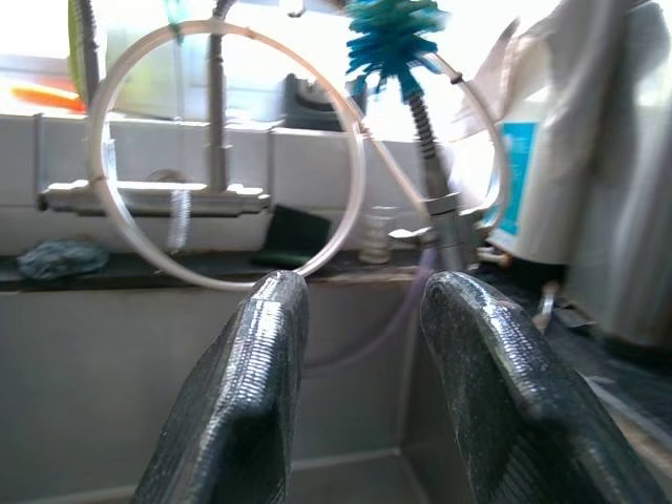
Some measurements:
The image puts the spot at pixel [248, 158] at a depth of 392mm.
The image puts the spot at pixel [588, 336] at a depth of 304mm.
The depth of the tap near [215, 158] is 365mm.
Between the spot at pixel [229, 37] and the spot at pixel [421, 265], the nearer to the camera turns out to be the spot at pixel [229, 37].
